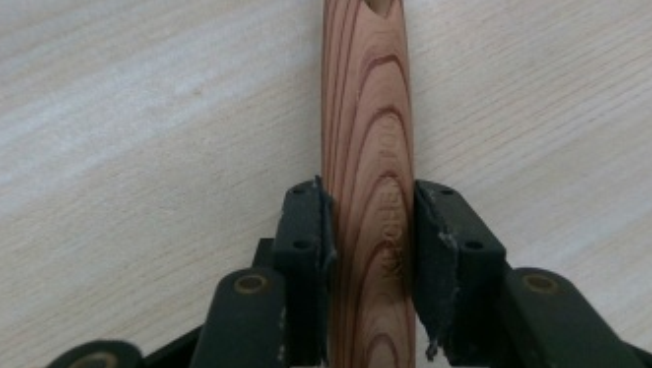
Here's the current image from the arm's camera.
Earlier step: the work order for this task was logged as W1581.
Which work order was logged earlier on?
W1581
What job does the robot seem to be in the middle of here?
It seems to be grasping a wooden handle between its two black jaws.
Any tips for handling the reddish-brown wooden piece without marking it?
Squeeze gently and evenly on both sides.
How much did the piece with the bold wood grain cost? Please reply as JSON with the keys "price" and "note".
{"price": null, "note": "The price can't be told from the photo."}
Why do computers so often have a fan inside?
A fan moves warm air away so the parts don't overheat.
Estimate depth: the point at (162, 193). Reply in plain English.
Maybe 116 millimetres.
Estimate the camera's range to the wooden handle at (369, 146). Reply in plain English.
Around 92 millimetres.
